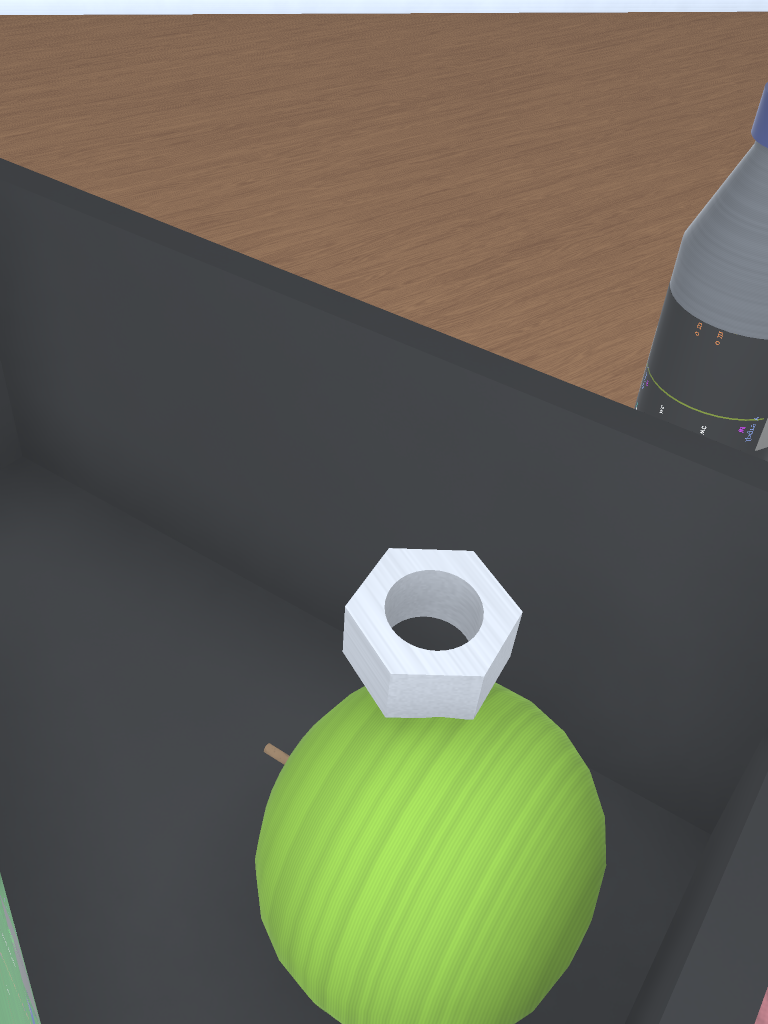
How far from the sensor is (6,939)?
0.206 metres

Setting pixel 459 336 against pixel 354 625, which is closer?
pixel 354 625

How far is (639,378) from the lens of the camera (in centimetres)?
169.3

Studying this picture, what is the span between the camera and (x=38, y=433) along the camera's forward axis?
37.3 centimetres

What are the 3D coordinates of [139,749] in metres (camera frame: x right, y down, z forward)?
(-0.071, 0.069, 0.294)

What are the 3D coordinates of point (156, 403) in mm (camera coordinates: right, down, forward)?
(-73, -35, 321)

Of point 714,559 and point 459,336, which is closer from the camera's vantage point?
point 714,559

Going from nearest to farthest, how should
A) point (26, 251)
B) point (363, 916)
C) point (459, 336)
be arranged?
point (363, 916)
point (26, 251)
point (459, 336)

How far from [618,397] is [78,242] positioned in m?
1.433

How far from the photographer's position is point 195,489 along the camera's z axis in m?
0.335

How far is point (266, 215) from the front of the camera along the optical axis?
2.056 m

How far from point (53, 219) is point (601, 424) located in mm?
177

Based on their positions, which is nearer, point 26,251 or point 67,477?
point 26,251

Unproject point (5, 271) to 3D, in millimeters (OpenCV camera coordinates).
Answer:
(-124, -79, 328)

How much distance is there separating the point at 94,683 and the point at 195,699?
3.2cm

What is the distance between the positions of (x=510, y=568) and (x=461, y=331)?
5.043 ft

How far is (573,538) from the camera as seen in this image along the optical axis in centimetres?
25.3

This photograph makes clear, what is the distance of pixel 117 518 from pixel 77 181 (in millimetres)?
1964

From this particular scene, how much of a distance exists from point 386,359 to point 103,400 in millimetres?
125

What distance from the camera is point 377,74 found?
8.936ft

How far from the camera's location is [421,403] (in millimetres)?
257

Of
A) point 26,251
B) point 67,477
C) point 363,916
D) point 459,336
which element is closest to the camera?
point 363,916

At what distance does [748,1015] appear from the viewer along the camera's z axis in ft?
0.435
